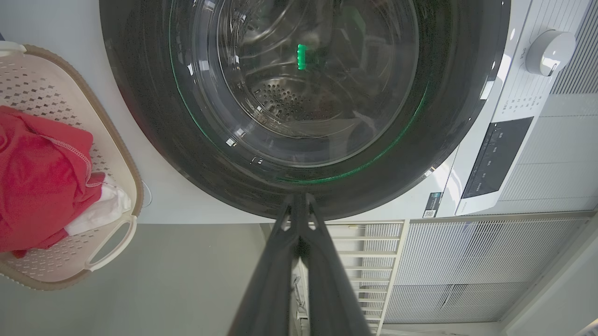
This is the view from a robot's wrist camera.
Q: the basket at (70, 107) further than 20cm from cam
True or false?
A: True
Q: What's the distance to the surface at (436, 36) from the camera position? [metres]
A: 0.271
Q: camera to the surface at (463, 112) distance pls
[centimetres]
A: 28.9
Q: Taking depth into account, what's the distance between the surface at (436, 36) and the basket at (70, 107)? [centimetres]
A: 53.4
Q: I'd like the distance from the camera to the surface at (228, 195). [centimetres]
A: 39.0
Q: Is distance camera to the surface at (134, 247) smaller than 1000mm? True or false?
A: True
